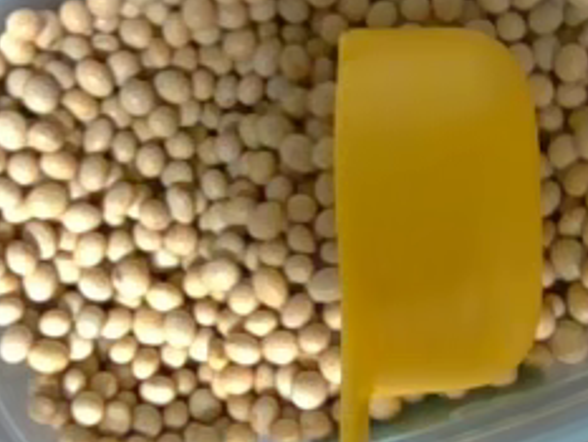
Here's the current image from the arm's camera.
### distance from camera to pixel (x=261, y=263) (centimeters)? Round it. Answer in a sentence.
Pixel (x=261, y=263) has a depth from the camera of 17 cm.

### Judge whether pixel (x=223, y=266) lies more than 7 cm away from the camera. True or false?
True

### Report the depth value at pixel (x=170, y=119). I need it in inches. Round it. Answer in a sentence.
The camera is separated from pixel (x=170, y=119) by 7 in.

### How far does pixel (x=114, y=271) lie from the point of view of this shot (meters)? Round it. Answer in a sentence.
Pixel (x=114, y=271) has a depth from the camera of 0.17 m.

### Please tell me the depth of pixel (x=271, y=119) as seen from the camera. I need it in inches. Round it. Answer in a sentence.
Pixel (x=271, y=119) has a depth from the camera of 7 in.

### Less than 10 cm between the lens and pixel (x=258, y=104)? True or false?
False

